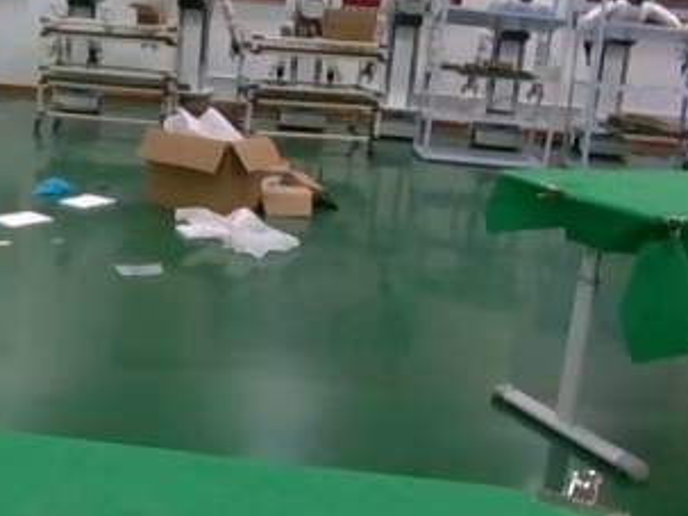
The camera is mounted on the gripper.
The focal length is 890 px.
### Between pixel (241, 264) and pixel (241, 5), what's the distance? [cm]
336.5 centimeters.

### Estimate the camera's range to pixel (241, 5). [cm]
654.9 centimeters.

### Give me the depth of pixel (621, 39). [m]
6.103 meters.

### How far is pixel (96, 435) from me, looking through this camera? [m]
2.377 meters.

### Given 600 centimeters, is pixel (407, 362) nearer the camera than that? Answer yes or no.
Yes.

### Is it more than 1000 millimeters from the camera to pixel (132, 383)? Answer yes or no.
Yes.

